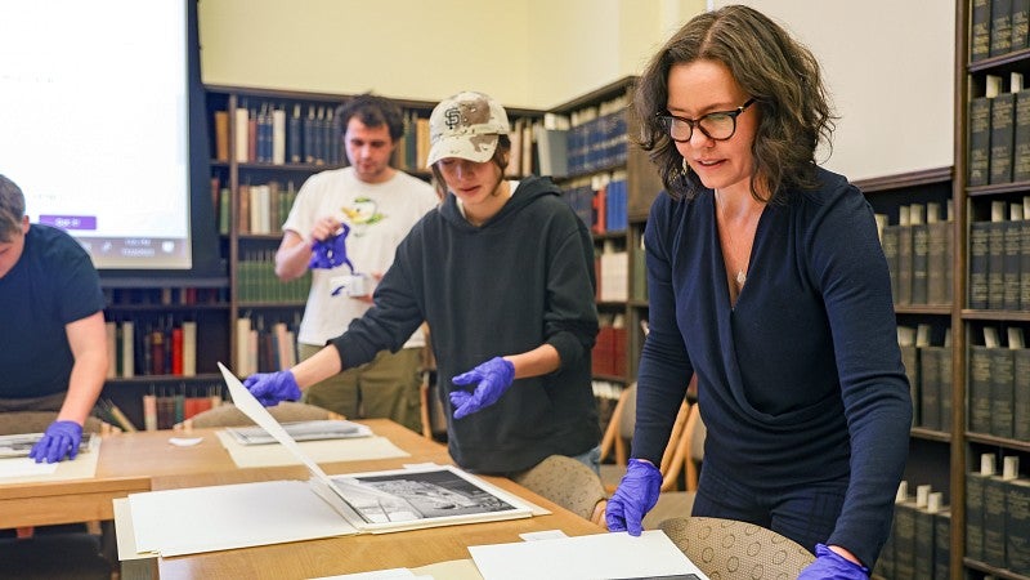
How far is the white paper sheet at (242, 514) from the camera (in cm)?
148.0
